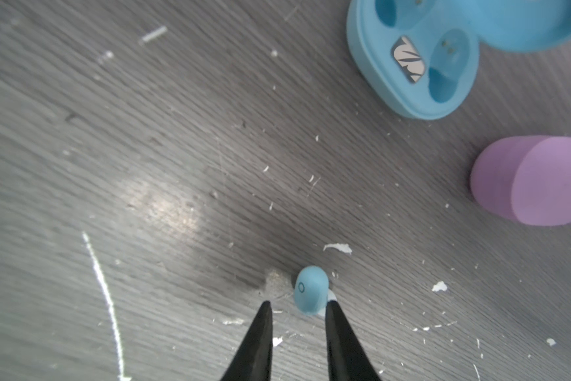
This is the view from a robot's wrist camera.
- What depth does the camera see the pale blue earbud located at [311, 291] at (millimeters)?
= 101
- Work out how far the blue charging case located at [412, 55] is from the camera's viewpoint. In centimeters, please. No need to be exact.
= 8
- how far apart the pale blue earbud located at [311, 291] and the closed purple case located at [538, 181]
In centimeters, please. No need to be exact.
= 11
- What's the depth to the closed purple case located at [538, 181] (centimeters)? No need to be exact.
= 10
